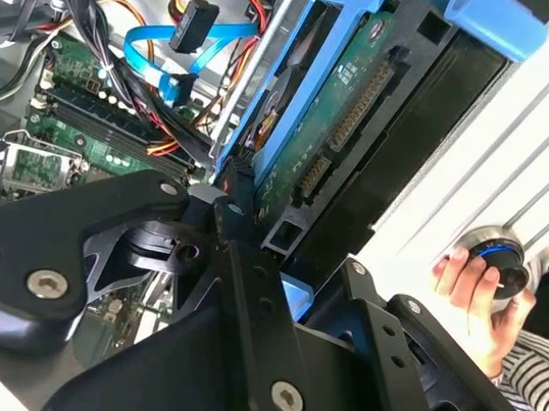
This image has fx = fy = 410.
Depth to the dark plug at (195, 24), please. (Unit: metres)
It's roughly 0.18 m from the lens.
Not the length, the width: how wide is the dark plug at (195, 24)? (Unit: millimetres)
I'd say 14 mm.
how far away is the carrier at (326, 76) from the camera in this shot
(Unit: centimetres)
Its depth is about 13 cm.
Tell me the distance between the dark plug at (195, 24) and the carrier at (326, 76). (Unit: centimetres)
About 8 cm, straight-line.
